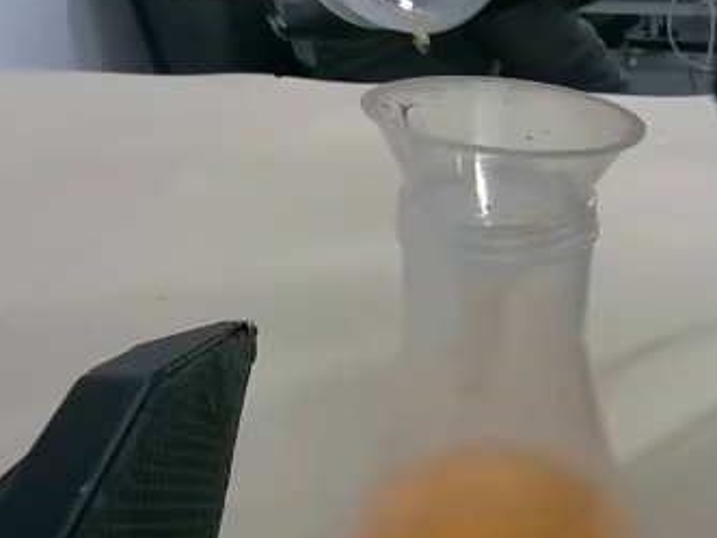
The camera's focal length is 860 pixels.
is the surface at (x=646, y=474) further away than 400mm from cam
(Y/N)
N

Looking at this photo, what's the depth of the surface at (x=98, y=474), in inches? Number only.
2.6

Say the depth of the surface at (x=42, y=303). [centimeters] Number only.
40.6

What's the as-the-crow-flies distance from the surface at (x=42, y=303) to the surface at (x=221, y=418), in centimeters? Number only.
33.7

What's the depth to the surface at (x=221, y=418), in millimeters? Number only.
94

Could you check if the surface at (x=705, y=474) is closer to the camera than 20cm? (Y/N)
N

